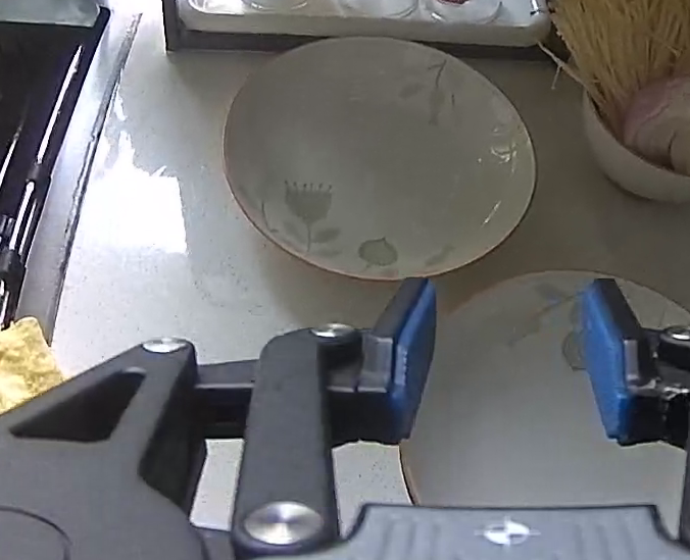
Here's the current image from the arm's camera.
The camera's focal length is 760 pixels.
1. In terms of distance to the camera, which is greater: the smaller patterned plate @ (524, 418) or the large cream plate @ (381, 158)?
Looks like the large cream plate.
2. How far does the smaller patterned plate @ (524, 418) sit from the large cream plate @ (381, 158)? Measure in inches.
My estimate is 7.4 inches.
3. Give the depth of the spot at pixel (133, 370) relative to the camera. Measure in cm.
I'd estimate 10.0 centimetres.
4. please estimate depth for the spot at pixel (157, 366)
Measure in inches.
About 3.9 inches from the camera.
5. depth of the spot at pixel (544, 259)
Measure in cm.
About 44.8 centimetres.
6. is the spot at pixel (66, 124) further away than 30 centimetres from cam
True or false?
true
